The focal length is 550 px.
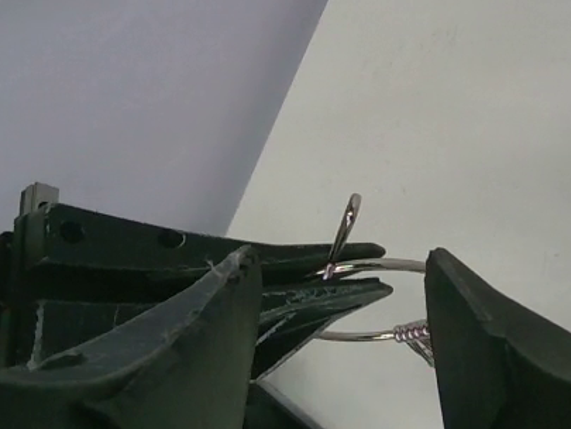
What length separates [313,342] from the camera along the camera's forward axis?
2.118 ft

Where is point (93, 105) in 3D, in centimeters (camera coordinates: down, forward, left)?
(-14.4, 74.9, 25.0)

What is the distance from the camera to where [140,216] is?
32.51 inches

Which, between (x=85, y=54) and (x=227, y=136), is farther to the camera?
(x=227, y=136)

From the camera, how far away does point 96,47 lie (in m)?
0.731

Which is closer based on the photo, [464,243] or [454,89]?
[464,243]

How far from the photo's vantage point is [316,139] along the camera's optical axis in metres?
0.761

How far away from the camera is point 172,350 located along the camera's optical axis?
83 mm

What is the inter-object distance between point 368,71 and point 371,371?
0.390 metres

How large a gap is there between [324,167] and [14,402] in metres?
0.691

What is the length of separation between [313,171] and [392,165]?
0.441 ft

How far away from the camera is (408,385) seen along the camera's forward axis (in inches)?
21.01

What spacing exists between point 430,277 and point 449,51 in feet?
1.850

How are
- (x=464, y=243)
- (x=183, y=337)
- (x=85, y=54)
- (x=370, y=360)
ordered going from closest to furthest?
(x=183, y=337)
(x=464, y=243)
(x=370, y=360)
(x=85, y=54)

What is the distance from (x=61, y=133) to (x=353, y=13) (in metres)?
0.435

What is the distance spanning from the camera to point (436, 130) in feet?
1.997

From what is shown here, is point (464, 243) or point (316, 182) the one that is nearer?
point (464, 243)

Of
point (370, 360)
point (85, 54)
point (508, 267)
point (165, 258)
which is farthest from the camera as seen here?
point (85, 54)

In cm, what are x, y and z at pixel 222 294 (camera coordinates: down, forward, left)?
(1.5, 11.0, 1.2)

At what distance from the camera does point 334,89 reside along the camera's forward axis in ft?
2.517

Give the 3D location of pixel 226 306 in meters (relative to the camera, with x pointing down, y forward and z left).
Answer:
(0.017, 0.106, 0.011)

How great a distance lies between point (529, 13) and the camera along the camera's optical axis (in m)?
0.565

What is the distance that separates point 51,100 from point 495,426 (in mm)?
737
